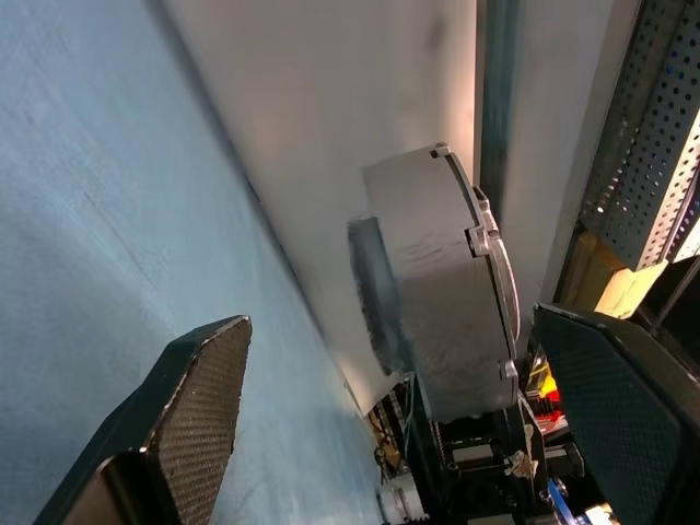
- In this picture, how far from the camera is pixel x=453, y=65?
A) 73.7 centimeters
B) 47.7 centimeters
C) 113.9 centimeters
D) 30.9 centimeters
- B)
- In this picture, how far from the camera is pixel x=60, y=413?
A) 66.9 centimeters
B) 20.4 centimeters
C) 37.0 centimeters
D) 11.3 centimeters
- D)
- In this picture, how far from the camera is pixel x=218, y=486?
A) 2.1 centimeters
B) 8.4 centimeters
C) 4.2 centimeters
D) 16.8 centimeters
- B)
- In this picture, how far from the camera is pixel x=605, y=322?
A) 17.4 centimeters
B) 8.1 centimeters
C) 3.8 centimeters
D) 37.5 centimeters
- B)
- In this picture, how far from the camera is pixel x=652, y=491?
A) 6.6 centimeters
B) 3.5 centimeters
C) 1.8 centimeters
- A)
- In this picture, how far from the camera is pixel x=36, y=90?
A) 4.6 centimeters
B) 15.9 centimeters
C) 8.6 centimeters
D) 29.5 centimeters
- B)
